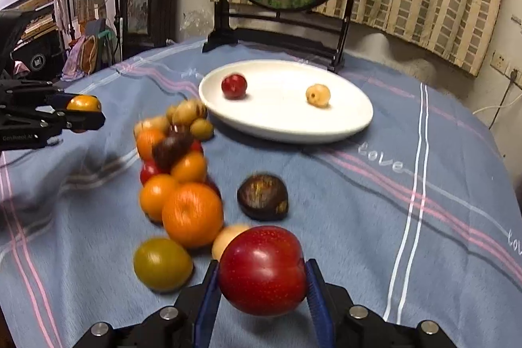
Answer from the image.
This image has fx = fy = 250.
Prompt: What's the depth of the yellow fruit at (163,264) in this frame (centimeters)? Tell me briefly.
Response: 14.3 centimetres from the camera.

Prompt: Could you tell me whether the red fruit at (262,274) would fit into a gap 2 centimetres wide? Yes or no?
Response: no

Prompt: How far does the red fruit at (262,274) lie from the point of view of this shot (centimeters)? Tell me briefly.
Response: 9.2 centimetres.

